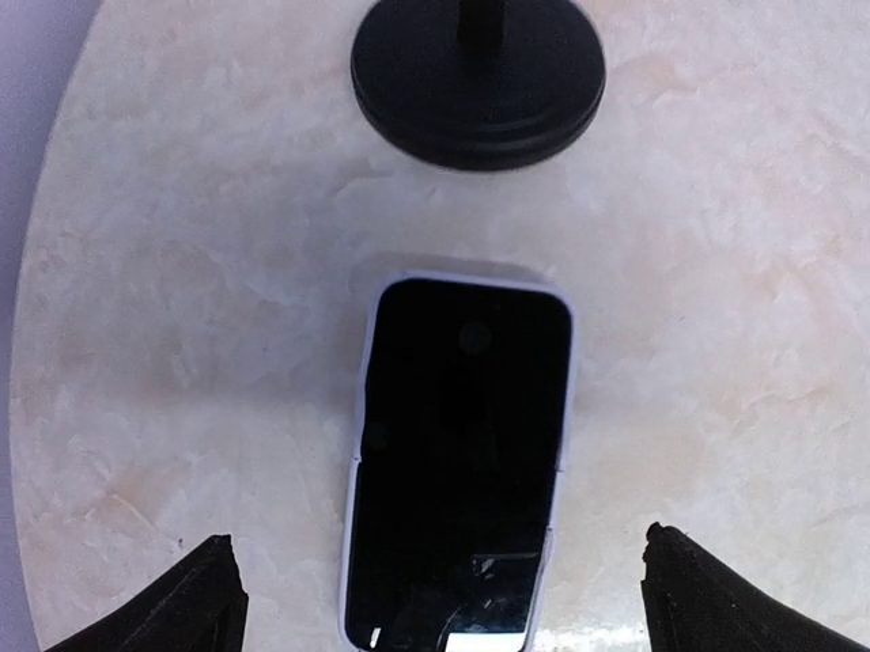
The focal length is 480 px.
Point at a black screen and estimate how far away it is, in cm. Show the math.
Position in the image: (461, 463)
Edges: (354, 457), (560, 479)
Apparent size = sqrt((560 - 354)^2 + (479 - 457)^2) = 207 px
Real size: about 7.4 cm
Depth = focal length * real size / apparent size = 480 * 7.4 / 207 = 17.2 cm
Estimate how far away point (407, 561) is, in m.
0.160
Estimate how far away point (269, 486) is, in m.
0.177
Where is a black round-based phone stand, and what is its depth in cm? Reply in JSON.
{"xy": [476, 75], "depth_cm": 17.6}
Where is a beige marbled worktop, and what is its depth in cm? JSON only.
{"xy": [178, 272], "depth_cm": 18.9}
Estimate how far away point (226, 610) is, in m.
0.077
